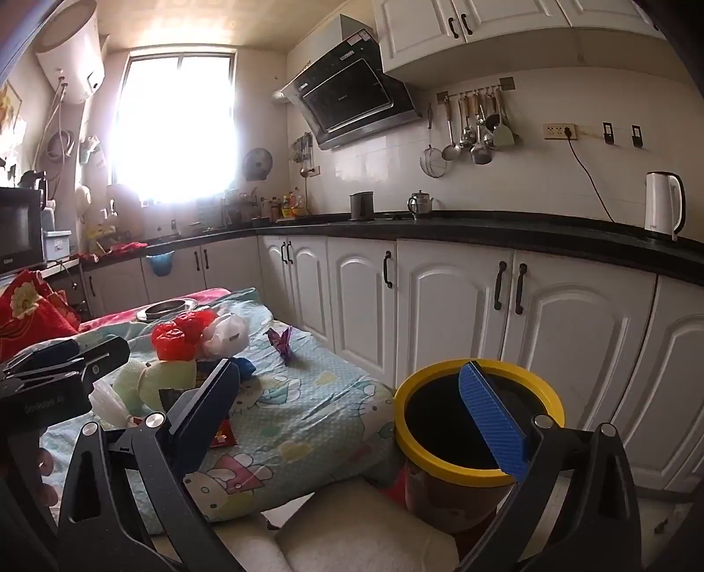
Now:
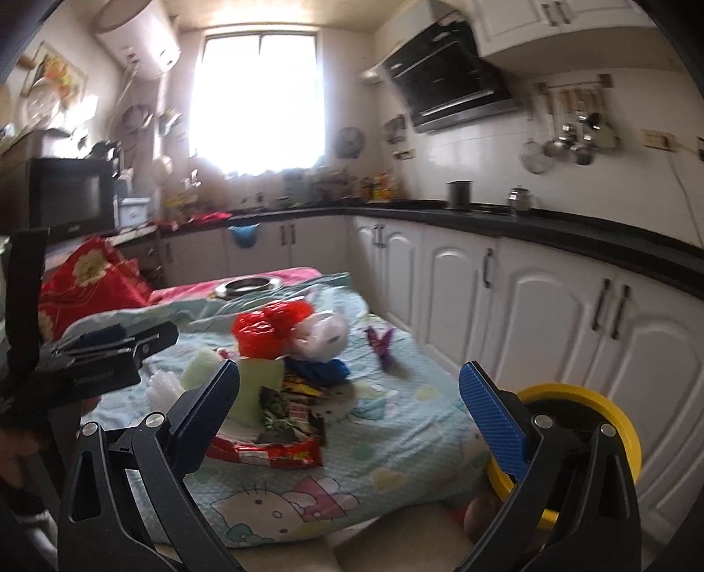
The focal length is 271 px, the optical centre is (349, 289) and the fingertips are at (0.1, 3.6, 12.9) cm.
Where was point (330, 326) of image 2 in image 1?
[230, 325]
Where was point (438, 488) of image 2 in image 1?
[351, 459]
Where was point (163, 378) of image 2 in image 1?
[103, 392]
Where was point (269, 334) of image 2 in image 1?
[181, 338]
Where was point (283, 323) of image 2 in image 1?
[192, 329]
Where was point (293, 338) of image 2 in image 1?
[202, 342]
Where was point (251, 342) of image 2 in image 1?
[166, 347]
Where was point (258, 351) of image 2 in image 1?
[174, 354]
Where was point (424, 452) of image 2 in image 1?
[324, 424]
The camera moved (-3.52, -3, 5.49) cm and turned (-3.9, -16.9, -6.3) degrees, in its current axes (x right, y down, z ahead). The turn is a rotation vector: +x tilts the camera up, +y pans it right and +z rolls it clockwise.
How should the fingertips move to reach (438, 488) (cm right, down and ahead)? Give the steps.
In image 1: (351, 459)
Lens distortion: too large to triangulate
Estimated depth ≈ 21.5 cm
Right of the camera ≈ 9.2 cm
Down from the camera ≈ 20.9 cm
From the fingertips = (right, down, depth) − fingertips = (9.2, 20.9, 21.5) − (0.1, 3.6, 12.9) = (9.1, 17.3, 8.6) cm
Between the fingers? no
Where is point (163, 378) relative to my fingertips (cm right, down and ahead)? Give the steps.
In image 1: (103, 392)
Lens distortion: too large to triangulate
Estimated depth ≈ 23.5 cm
Right of the camera ≈ -20.7 cm
Down from the camera ≈ 9.9 cm
From the fingertips = (right, down, depth) − fingertips = (-20.7, 9.9, 23.5) − (0.1, 3.6, 12.9) = (-20.8, 6.3, 10.6) cm
Between the fingers? no
